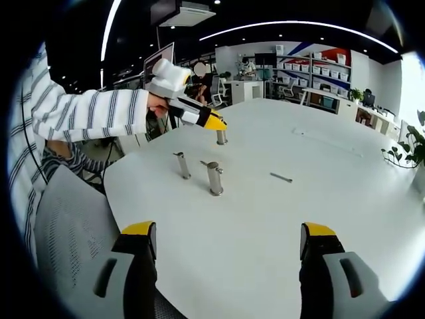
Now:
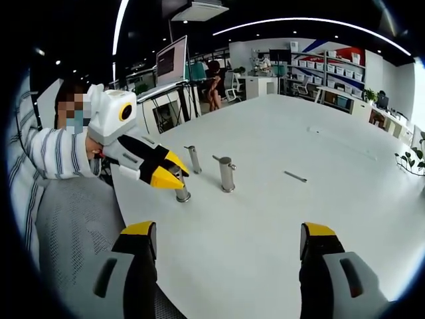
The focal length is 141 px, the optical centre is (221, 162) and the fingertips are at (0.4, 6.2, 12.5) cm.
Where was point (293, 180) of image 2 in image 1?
[279, 181]
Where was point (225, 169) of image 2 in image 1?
[213, 173]
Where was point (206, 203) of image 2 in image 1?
[196, 207]
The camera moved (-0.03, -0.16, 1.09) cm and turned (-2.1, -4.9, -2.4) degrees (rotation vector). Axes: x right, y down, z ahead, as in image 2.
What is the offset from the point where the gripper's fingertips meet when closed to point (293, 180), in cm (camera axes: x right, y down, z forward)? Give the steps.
In image 1: (279, 181)
Lens distortion: small
Corrected for the turn = (279, 181) rotated by (2.1, 4.9, 2.4) degrees = (293, 179)
Parallax in y = 179 - 180 = -1 px, too small to triangulate
Depth ~ 25.3 cm
Right of the camera ~ 14.2 cm
Down from the camera ~ 3.6 cm
Offset = (right, down, depth) - fingertips = (14.2, 3.6, 25.3) - (0.4, 6.2, 12.5) = (13.8, -2.6, 12.8) cm
If I closed now, would that point be between the fingertips? no
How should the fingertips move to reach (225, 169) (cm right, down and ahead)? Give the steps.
In image 1: (213, 173)
Lens distortion: small
Corrected for the turn = (213, 173) rotated by (2.1, 4.9, 2.4) degrees = (225, 168)
Parallax in y = 168 - 169 = -1 px, too small to triangulate
Depth ~ 22.3 cm
Right of the camera = (x - centre x) * depth / focal length = (225 - 221) * 22.3 / 141 = 0.6 cm
Down from the camera = (y - centre y) * depth / focal length = (169 - 162) * 22.3 / 141 = 1.1 cm
Offset = (right, down, depth) - fingertips = (0.6, 1.1, 22.3) - (0.4, 6.2, 12.5) = (0.2, -5.1, 9.8) cm
If I closed now, would that point be between the fingertips? no
